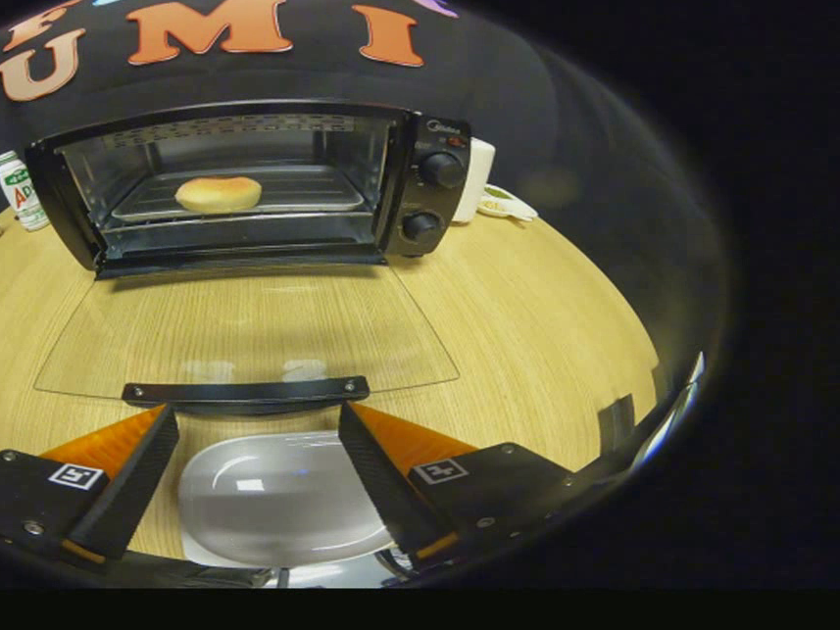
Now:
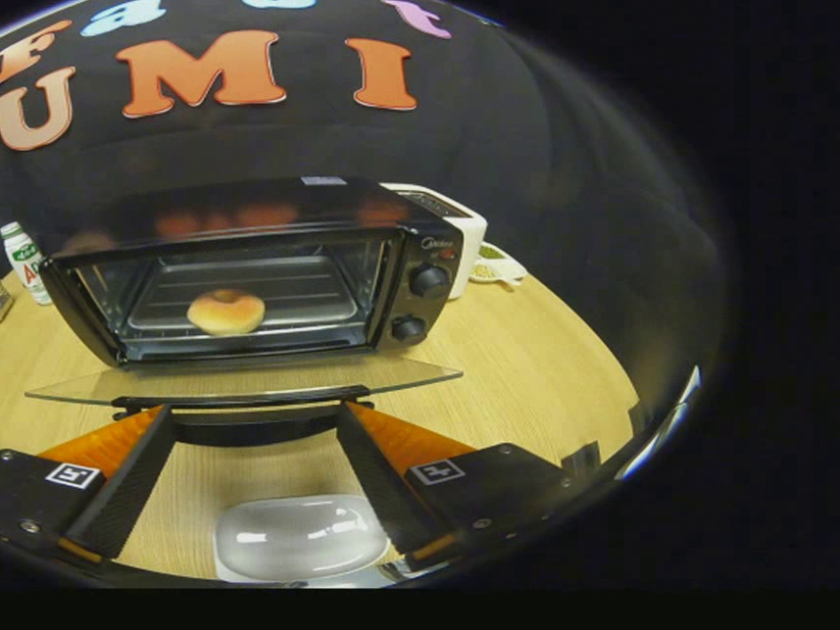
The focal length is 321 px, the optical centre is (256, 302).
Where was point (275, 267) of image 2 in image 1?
[276, 173]
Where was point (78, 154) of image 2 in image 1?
[80, 100]
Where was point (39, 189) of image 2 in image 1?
[39, 134]
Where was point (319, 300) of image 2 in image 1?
[321, 195]
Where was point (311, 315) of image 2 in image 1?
[312, 203]
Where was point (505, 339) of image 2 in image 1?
[521, 267]
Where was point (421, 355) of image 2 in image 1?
[436, 270]
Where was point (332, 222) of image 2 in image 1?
[333, 100]
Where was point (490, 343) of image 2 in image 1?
[506, 268]
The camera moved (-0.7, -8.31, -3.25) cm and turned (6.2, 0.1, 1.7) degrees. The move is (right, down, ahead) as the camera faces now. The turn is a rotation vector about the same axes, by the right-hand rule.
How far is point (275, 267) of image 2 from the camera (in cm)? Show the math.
In image 1: (276, 173)
Lens distortion: too large to triangulate
Depth by eye ≈ 41.6 cm
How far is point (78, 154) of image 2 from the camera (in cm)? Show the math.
In image 1: (80, 100)
Lens distortion: too large to triangulate
Depth by eye ≈ 64.5 cm
